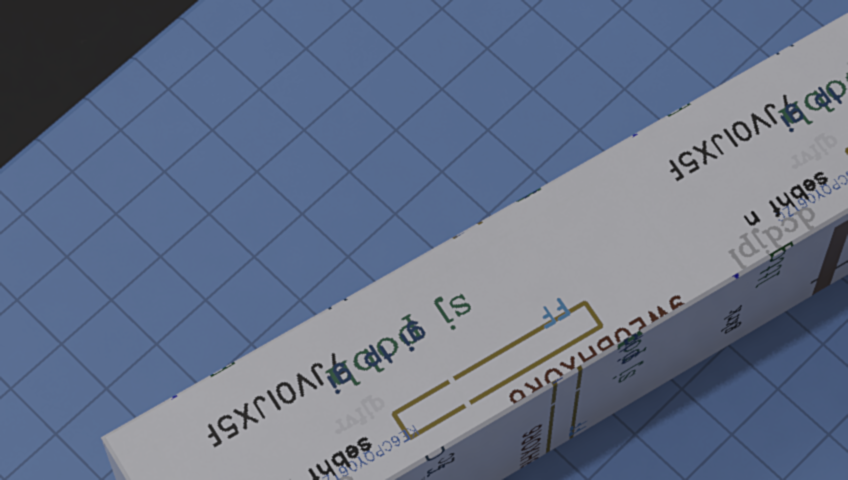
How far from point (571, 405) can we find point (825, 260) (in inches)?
2.68

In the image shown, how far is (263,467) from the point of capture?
547mm

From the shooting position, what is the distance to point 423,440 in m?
0.549

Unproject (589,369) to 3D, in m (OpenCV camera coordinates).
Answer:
(0.035, 0.027, 0.559)

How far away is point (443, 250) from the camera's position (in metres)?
0.566

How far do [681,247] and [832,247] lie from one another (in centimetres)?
4.0

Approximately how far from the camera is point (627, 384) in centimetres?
58.5

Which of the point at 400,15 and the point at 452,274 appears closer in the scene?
the point at 452,274

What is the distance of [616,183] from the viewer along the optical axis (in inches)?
22.53

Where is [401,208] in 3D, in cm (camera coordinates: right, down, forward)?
(-0.5, -0.7, 61.9)

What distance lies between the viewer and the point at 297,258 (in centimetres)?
61.4

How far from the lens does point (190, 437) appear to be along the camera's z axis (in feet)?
1.802

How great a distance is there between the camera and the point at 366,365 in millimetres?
556

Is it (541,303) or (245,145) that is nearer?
(541,303)

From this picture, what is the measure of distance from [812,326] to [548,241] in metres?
0.077

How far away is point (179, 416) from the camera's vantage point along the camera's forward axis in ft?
1.809

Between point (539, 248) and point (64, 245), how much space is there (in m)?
0.120

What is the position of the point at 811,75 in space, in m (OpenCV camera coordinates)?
(0.086, -0.036, 0.582)

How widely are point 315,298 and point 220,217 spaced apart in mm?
31

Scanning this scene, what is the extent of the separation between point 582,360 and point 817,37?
3.70 inches

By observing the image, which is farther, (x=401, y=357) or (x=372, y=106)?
(x=372, y=106)
